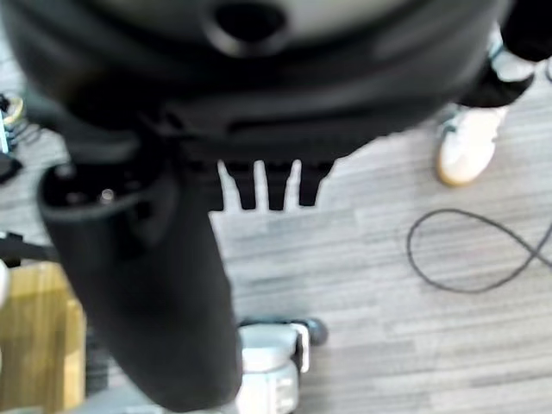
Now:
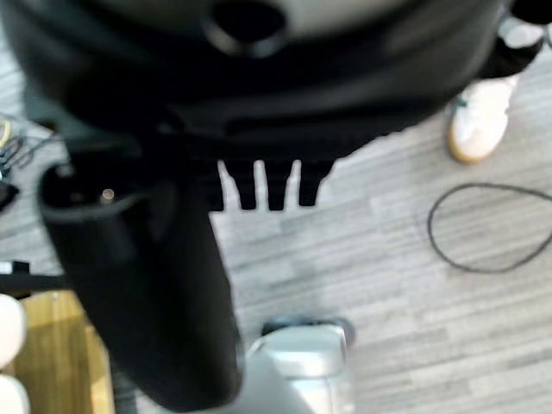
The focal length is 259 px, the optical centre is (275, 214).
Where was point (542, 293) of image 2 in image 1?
[511, 318]
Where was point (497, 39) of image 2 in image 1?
[489, 68]
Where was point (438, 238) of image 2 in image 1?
[416, 254]
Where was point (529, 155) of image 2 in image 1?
[511, 184]
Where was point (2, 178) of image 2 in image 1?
[8, 152]
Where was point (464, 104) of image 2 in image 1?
[453, 130]
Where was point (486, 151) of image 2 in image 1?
[471, 176]
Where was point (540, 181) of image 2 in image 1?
[519, 210]
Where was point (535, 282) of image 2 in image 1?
[504, 306]
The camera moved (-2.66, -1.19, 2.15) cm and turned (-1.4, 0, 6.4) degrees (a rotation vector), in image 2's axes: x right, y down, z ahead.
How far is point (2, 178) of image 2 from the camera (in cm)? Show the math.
Same point in image 1: (8, 152)
Lens distortion: small
Corrected for the turn = (8, 152) rotated by (1.4, 0, -6.4) degrees = (1, 176)
Shift in y = 176 - 178 = -2 px, too small to triangulate
Estimated depth ≈ 69.9 cm
